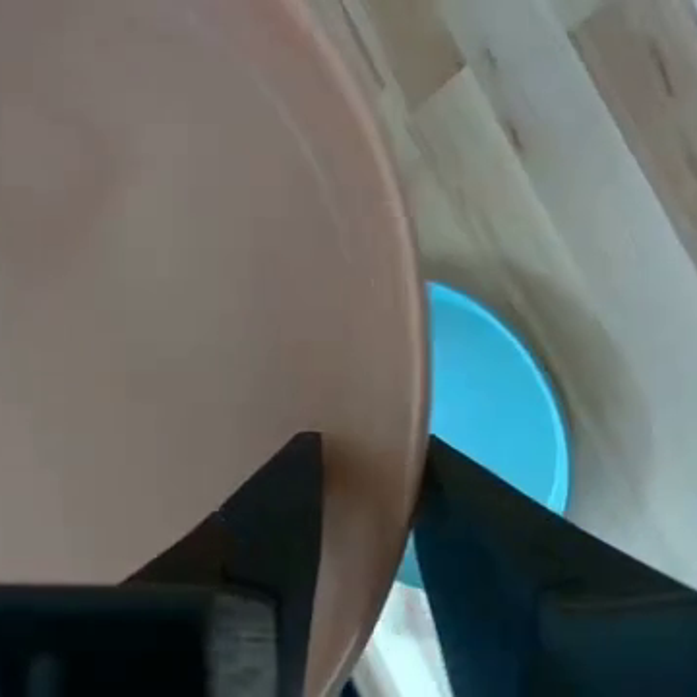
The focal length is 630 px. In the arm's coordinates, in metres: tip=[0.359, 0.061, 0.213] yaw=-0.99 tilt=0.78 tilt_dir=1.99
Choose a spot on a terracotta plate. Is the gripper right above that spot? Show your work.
Terracotta plate: pixel (55, 279)
Going straight down, the gripper lands at: (373, 463)
Gap right in the image: about -0.076 m
Gap up in the image: about 0.027 m
Image right, in the arm's axes = (cos(yaw), sin(yaw)) = (cos(-0.99), sin(-0.99)) = (0.549, -0.836)
Image up, in the arm's axes = (-sin(yaw), cos(yaw)) = (0.836, 0.549)
Move = gap right * image right + gap up * image up = -0.076 * (0.549, -0.836) + 0.027 * (0.836, 0.549) = (-0.019, 0.078) m
Target = tip + move = (0.359, 0.061) + (-0.019, 0.078) = (0.340, 0.139) m
Length of the move = sqrt((-0.019)^2 + 0.078^2) = 0.080 m
Lined up (within 0.02 m)? 0.080 >= 0.02, so no
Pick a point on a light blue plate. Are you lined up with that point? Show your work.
Light blue plate: pixel (498, 419)
Going straight down, the gripper lands at: (373, 463)
Gap right in the image: about -0.087 m (measured in the arm's xy plane; from this camera angle, the point appears right of the landing spot)
Gap up in the image: about -0.067 m (measured in the arm's xy plane; from this camera angle, the point appears above the landing spot)
Image right, in the arm's axes = (cos(yaw), sin(yaw)) = (cos(-0.99), sin(-0.99)) = (0.549, -0.836)
Image up, in the arm's axes = (-sin(yaw), cos(yaw)) = (0.836, 0.549)
Move = gap right * image right + gap up * image up = -0.087 * (0.549, -0.836) + (-0.067) * (0.836, 0.549) = (-0.104, 0.036) m
Target = tip + move = (0.359, 0.061) + (-0.104, 0.036) = (0.255, 0.097) m
Length of the move = sqrt((-0.104)^2 + 0.036^2) = 0.110 m
Lined up (within 0.02 m)? 0.110 >= 0.02, so no
